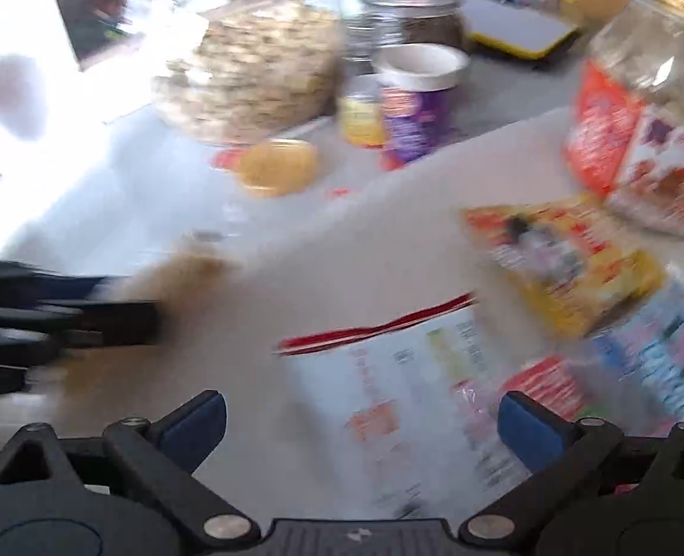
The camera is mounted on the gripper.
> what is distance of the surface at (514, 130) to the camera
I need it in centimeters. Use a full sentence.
Seen from the camera, the surface at (514, 130) lies at a depth of 29.3 cm.
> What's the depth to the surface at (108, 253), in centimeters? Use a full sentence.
From where the picture was taken, the surface at (108, 253) is about 42.4 cm away.
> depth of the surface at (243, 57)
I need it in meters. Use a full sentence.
The surface at (243, 57) appears at a camera distance of 0.448 m.
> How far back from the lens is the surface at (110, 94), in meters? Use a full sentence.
The z-distance from the camera to the surface at (110, 94) is 1.422 m.
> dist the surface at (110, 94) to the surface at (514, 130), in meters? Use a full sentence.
The straight-line distance between the surface at (110, 94) and the surface at (514, 130) is 1.617 m.
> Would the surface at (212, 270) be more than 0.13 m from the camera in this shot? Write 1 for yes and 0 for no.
1
